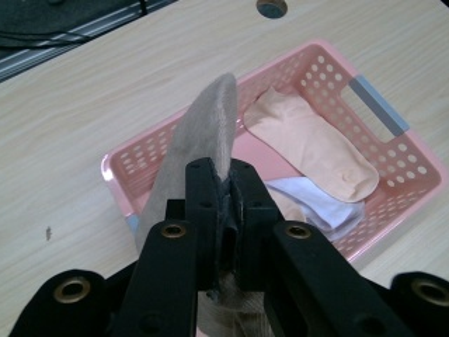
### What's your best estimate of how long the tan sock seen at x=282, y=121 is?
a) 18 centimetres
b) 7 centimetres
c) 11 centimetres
a) 18 centimetres

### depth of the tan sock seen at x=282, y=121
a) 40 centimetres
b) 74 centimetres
a) 40 centimetres

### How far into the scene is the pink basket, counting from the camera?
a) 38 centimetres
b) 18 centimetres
a) 38 centimetres

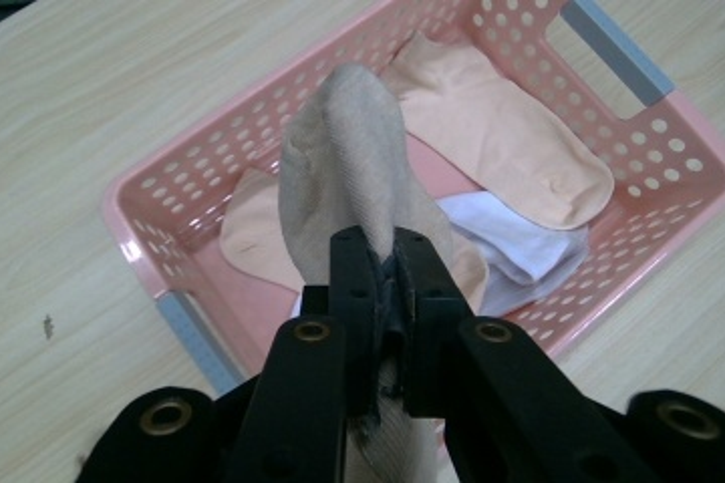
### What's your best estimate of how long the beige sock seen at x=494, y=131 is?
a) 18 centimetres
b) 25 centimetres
a) 18 centimetres

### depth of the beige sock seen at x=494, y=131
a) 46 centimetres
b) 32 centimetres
b) 32 centimetres

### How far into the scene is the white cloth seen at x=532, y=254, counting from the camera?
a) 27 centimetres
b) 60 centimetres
a) 27 centimetres

